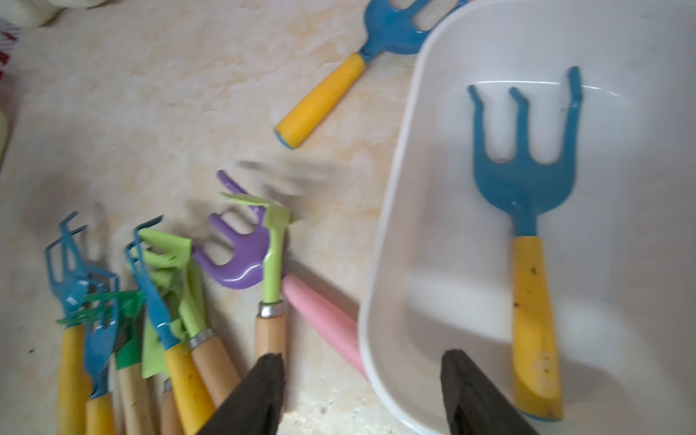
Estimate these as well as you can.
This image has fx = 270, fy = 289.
<question>Tell me the distance between the camera and the spot at pixel (337, 356). Roughly is fine.</question>
<answer>22 cm</answer>
<question>Checking: how far is the spot at pixel (44, 245) from my camera right now? Roughly is fine.</question>
<answer>36 cm</answer>
<question>In terms of distance to the camera, which is greater: the spot at pixel (249, 97) or the spot at pixel (460, 120)?</question>
<answer>The spot at pixel (249, 97)</answer>
<question>What depth would a depth sensor at the camera report for the spot at pixel (190, 329)? Roughly is fine.</question>
<answer>24 cm</answer>
<question>Estimate the distance between the camera and the spot at pixel (130, 187). Roughly is fine.</question>
<answer>34 cm</answer>
<question>What depth does the camera see the spot at pixel (575, 117) at? Roughly is fine.</question>
<answer>19 cm</answer>
<question>how far the spot at pixel (130, 187) from the spot at pixel (337, 356)
Roughly is fine.</question>
<answer>31 cm</answer>
